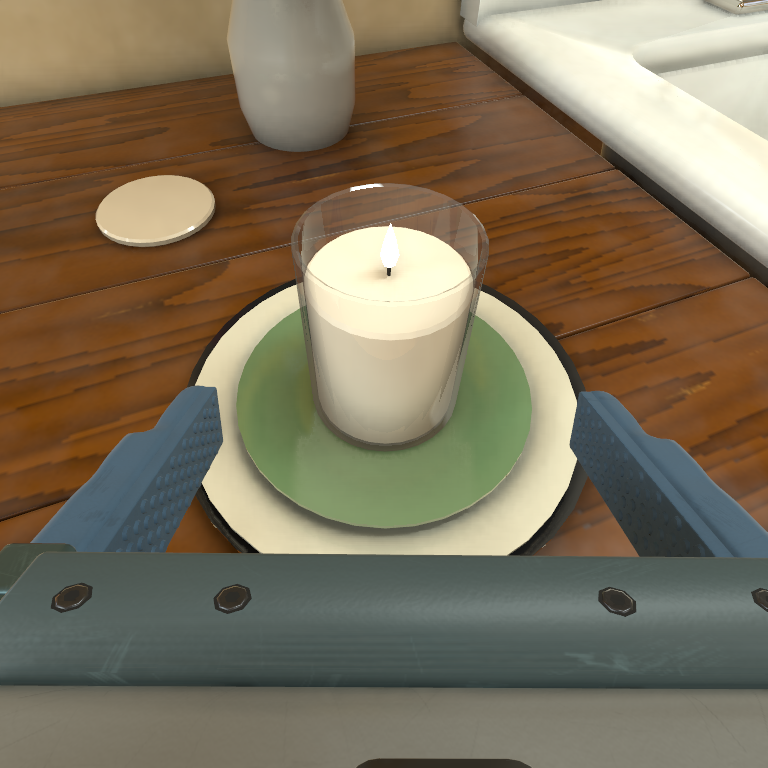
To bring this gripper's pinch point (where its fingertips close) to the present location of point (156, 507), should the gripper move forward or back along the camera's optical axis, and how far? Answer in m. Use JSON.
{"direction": "back", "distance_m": 0.049}

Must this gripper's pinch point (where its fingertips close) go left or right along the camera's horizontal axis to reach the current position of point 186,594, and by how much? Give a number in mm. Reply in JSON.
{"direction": "left", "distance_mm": 30}

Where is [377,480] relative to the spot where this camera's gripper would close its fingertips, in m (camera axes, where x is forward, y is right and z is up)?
(0.126, -0.008, -0.044)

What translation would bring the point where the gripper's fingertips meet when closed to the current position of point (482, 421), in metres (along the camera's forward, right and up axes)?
(0.151, 0.055, -0.012)

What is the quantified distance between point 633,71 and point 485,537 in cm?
58.6

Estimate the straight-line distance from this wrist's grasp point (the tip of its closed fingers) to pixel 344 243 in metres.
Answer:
0.136

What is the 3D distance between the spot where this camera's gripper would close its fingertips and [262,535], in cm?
14.3

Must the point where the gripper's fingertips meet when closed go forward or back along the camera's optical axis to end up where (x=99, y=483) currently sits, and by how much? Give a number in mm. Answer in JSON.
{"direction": "back", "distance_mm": 52}

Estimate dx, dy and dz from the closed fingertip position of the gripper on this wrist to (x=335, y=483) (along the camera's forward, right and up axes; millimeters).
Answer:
(122, -31, -44)

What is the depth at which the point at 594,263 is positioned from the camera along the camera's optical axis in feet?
1.461

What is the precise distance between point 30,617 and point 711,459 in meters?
0.366

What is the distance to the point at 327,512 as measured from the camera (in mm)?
269

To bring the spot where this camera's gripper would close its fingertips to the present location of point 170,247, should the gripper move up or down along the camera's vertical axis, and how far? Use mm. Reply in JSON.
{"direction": "up", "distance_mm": 128}

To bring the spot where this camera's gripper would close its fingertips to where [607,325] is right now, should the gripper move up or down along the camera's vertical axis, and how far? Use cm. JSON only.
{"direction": "up", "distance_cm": 5.5}

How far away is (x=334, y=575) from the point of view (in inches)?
2.82

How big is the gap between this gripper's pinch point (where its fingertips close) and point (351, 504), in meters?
0.126

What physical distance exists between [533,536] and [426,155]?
42.3 centimetres

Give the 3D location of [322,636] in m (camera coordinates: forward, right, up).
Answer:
(0.063, -0.007, -0.030)

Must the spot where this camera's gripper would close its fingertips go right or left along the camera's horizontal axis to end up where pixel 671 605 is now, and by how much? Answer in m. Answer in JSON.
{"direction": "right", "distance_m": 0.033}

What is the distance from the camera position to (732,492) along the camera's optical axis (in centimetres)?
31.5
